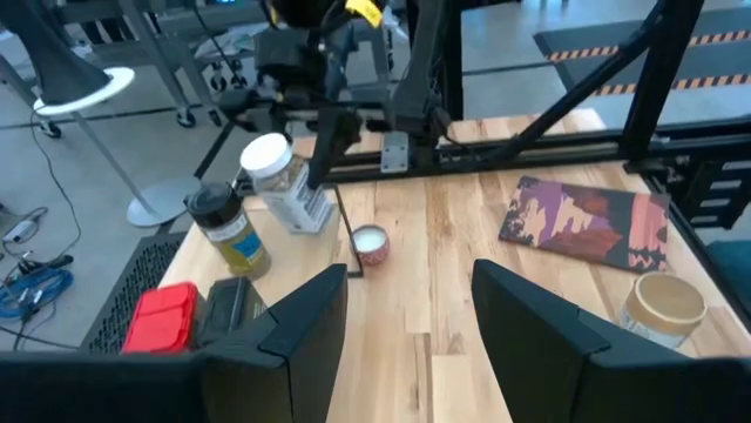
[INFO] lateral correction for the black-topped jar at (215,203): Left.
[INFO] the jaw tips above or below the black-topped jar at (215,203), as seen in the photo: Below.
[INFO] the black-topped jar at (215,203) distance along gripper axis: 0.232 meters.
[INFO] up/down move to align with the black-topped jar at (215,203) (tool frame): 0.053 meters down.
